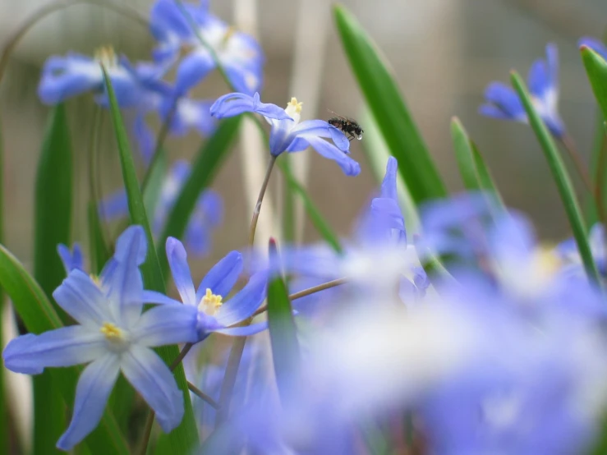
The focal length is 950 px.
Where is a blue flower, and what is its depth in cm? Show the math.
Position in the image: (111, 339)
Opposite edges: (68, 449), (144, 232)
Size in the image = √((144 - 68)² + (449 - 232)²) = 230 px
Actual size ≈ 3.4 cm
Distance = focal length · actual size / size in the image = 950 · 3.4 / 230 = 14.0 cm
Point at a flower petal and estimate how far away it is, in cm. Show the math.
Position in the image: (53, 349)
Opposite edges: (2, 357), (104, 340)
Size in the image = √((104 - 2)² + (357 - 340)²) = 103 px
Actual size ≈ 1.5 cm
Distance = focal length · actual size / size in the image = 950 · 1.5 / 103 = 13.8 cm
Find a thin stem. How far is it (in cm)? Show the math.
Position in the image: (308, 291)
Opposite edges: (253, 314), (346, 278)
Size in the image = √((346 - 253)² + (314 - 278)²) = 100 px
Actual size ≈ 1.5 cm
Distance = focal length · actual size / size in the image = 950 · 1.5 / 100 = 14.2 cm
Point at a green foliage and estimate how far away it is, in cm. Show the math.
Position in the image: (153, 273)
Opposite edges: (103, 70), (189, 448)
Size in the image = √((189 - 103)² + (448 - 70)²) = 388 px
Actual size ≈ 6.4 cm
Distance = focal length · actual size / size in the image = 950 · 6.4 / 388 = 15.7 cm
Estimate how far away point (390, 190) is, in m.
0.144
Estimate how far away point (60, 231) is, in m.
0.213
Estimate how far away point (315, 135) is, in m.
0.163
